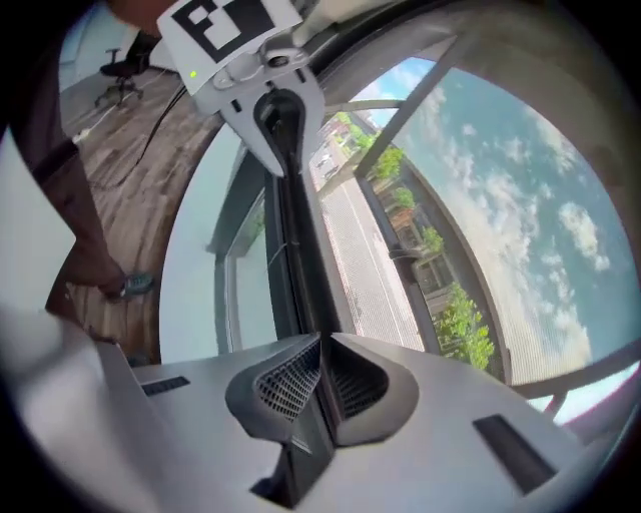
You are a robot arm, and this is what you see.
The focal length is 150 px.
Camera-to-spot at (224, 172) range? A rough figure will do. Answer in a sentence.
The distance between the lens and the spot at (224, 172) is 43 inches.
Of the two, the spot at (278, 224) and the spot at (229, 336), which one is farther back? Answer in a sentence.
Between the spot at (229, 336) and the spot at (278, 224), the one that lies farther from the camera is the spot at (229, 336).
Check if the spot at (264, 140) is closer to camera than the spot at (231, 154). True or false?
true
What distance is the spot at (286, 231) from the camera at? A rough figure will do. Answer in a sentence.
The estimated depth of the spot at (286, 231) from the camera is 7 inches.
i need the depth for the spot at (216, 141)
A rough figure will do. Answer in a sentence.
Along the camera's viewing axis, the spot at (216, 141) is 45 inches out.
